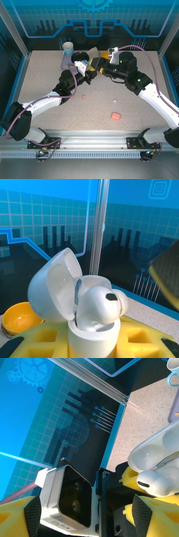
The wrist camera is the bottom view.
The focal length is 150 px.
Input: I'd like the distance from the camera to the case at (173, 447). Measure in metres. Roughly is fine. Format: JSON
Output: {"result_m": 0.10}
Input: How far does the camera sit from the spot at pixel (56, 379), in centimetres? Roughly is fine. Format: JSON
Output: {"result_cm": 70}
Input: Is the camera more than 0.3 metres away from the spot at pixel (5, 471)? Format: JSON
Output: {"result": true}
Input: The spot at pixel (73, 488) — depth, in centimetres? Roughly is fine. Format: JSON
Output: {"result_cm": 12}
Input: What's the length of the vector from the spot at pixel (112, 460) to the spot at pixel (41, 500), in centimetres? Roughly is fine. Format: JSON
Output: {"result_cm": 64}
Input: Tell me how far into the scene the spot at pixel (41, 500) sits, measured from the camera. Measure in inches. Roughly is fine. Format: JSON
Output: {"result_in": 4}
